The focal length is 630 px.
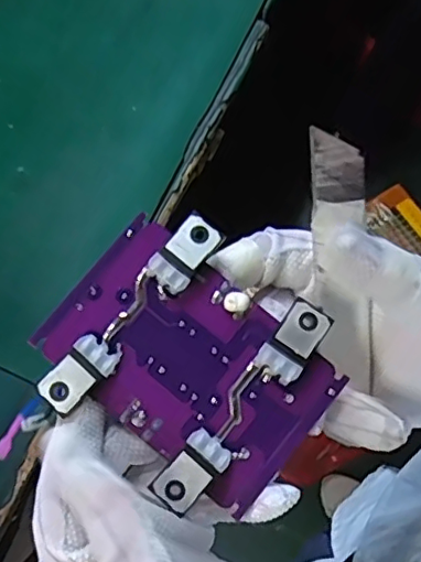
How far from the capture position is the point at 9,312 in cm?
69.1

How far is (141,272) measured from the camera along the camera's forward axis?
0.231m

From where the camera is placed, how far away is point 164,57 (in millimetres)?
836

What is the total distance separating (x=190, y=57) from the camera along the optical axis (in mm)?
839

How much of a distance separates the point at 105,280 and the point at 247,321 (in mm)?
54

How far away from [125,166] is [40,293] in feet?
0.622

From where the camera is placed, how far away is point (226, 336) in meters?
0.229

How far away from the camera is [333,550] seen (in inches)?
16.87

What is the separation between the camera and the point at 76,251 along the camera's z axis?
734 millimetres

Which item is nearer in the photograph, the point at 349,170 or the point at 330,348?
the point at 349,170

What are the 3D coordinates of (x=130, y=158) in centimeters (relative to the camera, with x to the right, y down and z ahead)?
(-9.9, -15.1, 78.0)

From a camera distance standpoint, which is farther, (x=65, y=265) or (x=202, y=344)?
(x=65, y=265)

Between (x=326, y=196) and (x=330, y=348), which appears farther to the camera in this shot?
(x=330, y=348)

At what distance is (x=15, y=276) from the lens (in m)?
0.715

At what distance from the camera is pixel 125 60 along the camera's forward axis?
2.717 feet

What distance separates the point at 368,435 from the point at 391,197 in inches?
32.94

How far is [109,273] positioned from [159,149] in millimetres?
576

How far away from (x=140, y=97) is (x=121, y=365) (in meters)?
0.646

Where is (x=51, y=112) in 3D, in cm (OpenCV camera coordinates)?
(-20.3, -21.3, 80.4)

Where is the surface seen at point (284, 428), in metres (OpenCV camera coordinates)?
(0.027, 0.053, 0.225)

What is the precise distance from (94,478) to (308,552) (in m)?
0.304

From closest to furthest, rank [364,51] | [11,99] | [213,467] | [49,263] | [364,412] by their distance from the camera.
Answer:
[213,467]
[364,412]
[49,263]
[11,99]
[364,51]

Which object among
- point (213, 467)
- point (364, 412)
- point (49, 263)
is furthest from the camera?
point (49, 263)
